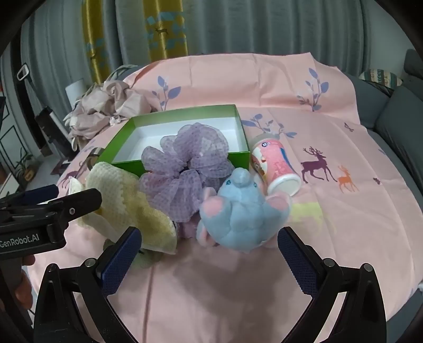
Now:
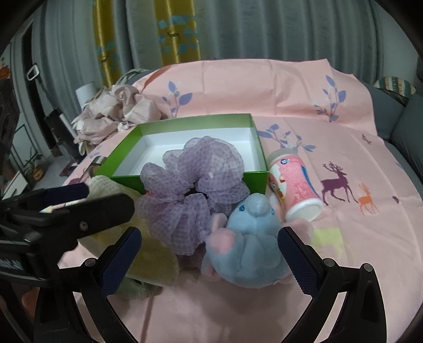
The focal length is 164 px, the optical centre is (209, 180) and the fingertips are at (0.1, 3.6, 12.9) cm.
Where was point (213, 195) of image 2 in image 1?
[204, 170]
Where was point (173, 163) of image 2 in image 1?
[170, 146]
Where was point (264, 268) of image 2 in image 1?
[250, 229]
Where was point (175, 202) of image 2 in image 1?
[172, 177]
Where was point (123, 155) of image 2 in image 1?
[119, 145]
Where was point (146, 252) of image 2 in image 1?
[147, 224]
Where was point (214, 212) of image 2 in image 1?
[205, 185]
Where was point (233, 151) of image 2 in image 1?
[219, 134]
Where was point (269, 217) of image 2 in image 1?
[252, 188]
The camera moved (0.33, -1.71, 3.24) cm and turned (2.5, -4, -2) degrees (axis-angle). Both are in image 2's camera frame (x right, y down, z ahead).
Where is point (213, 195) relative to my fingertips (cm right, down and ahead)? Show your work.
Same point in image 1: (204, 170)
Lens distortion: small
Corrected for the turn = (204, 170) rotated by (-2.5, 4, 2) degrees = (216, 177)
Shift in y = 177 − 195 = -18 px
Pixels from centre = 177 − 180 = -3 px
Depth = (focal length × move down − pixels from centre × move ahead) / shift = (164 × (-1.71) − (-3) × 3.24) / (-18) = (-280.44 − (-9.72)) / (-18) = -270.72 / (-18) = 15.0 cm
Right of the camera = (x − centre x) × depth / focal length = (213 − 209) × 15.0 / 164 = 0.4 cm
Down from the camera = (y − centre y) × depth / focal length = (195 − 180) × 15.0 / 164 = 1.4 cm
From the fingertips = (right, down, depth) − fingertips = (0.4, 1.4, 15.0) − (0.1, 3.6, 12.9) = (0.3, -2.2, 2.1) cm
Between the fingers? no
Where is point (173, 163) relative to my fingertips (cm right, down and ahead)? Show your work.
Same point in image 1: (170, 146)
Lens distortion: too large to triangulate
Depth by eye ≈ 16.2 cm
Right of the camera = (x − centre x) × depth / focal length = (173 − 209) × 16.2 / 164 = -3.6 cm
Down from the camera = (y − centre y) × depth / focal length = (163 − 180) × 16.2 / 164 = -1.7 cm
From the fingertips = (right, down, depth) − fingertips = (-3.6, -1.7, 16.2) − (0.1, 3.6, 12.9) = (-3.7, -5.3, 3.3) cm
Between the fingers? no
